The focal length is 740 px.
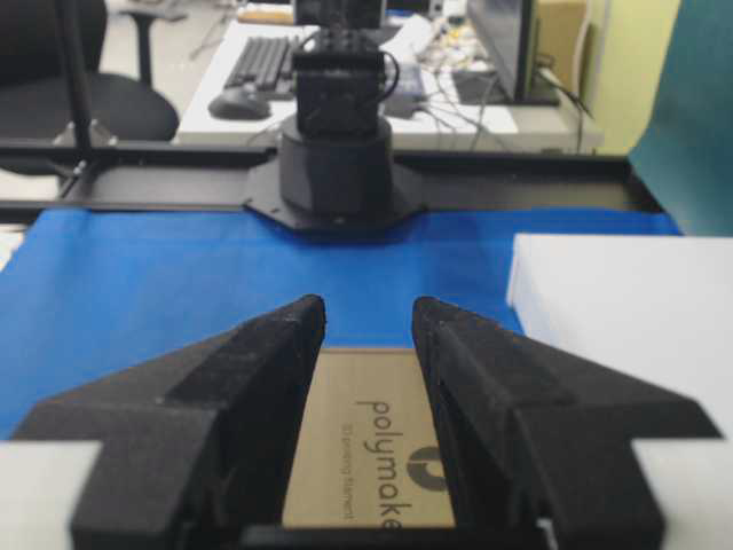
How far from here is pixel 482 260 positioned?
0.623 metres

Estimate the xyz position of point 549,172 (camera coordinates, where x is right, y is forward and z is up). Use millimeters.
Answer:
(196, 781, 119)

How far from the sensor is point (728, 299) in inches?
18.83

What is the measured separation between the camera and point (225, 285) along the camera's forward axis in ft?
1.910

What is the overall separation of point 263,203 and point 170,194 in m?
0.107

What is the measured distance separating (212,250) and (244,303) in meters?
0.088

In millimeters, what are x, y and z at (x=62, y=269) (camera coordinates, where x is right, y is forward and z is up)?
(-242, 602, 13)

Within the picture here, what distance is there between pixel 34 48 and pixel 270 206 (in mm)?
1154

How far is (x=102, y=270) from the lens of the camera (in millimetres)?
601

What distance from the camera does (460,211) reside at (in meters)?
0.699

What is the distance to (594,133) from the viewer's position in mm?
1057

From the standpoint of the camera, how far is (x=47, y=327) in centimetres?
53.6

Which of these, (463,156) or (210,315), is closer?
(210,315)

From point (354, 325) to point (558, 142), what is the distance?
633mm

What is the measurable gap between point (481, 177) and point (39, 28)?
1195mm

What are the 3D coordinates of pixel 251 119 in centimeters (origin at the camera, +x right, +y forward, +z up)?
(-15.9, 107.2, 23.9)

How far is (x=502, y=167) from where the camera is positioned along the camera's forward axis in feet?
2.566

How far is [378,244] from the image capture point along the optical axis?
64.4 centimetres

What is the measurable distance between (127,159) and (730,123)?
57.7 centimetres
